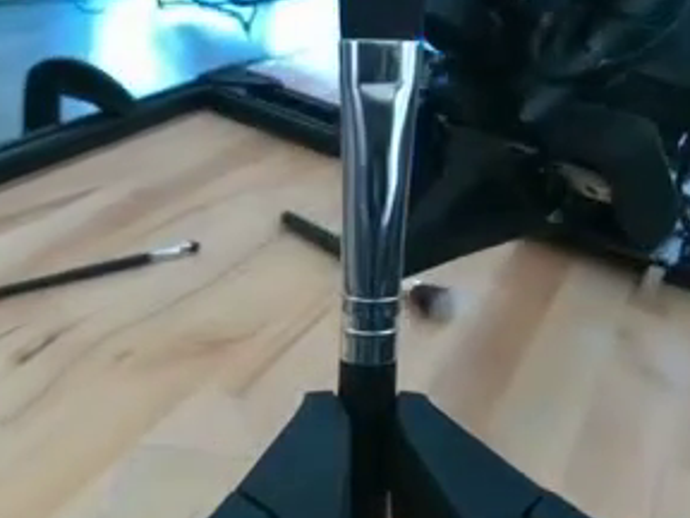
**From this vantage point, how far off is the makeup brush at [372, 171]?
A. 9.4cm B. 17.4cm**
A

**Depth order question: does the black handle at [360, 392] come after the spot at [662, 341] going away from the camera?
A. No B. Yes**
A

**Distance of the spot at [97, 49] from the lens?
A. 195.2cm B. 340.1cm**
B

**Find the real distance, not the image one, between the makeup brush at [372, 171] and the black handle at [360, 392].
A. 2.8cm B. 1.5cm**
A

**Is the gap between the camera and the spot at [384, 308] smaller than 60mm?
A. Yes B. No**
B

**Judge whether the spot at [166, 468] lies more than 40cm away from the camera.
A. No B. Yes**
A

